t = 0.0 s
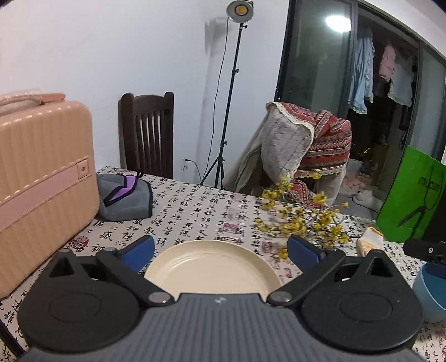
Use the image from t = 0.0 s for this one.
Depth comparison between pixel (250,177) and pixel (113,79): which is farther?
Pixel (250,177) is the farther one.
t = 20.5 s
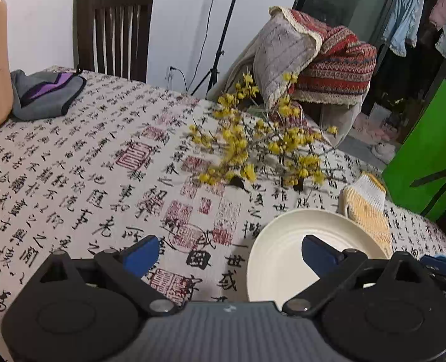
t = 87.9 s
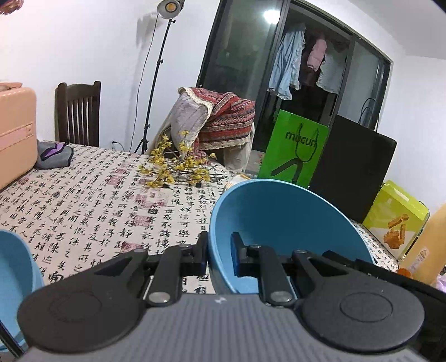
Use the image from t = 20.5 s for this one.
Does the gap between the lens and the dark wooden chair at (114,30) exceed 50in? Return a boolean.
False
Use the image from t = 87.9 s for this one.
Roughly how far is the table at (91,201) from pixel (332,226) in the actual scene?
Straight line: 18.5in.
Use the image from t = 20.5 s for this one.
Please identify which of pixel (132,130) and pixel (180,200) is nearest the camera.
It's pixel (180,200).
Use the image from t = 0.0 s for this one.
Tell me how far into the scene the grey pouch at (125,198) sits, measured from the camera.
I'd estimate 17.7in.
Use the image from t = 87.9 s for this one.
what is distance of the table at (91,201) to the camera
The depth is 16.3in.
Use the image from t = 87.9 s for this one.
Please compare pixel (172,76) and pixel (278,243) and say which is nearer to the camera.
Should be pixel (278,243).
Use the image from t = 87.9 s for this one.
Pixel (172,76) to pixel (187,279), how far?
The distance is about 71.0in.
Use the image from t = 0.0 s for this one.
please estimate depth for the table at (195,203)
20.3in, roughly.
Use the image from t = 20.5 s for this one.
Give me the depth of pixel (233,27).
I'd say 51.2in.
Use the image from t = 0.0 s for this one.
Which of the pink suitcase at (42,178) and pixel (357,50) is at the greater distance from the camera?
Pixel (357,50) sits farther back.
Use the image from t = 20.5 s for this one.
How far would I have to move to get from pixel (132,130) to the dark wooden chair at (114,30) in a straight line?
23.7in
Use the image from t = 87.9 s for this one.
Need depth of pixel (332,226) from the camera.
About 7.4in.
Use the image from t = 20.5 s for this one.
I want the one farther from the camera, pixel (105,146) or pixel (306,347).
Farther: pixel (105,146)
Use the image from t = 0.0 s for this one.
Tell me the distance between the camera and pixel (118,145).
Close to 27.2in.
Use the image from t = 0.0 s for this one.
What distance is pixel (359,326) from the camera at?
That's 1.5in.
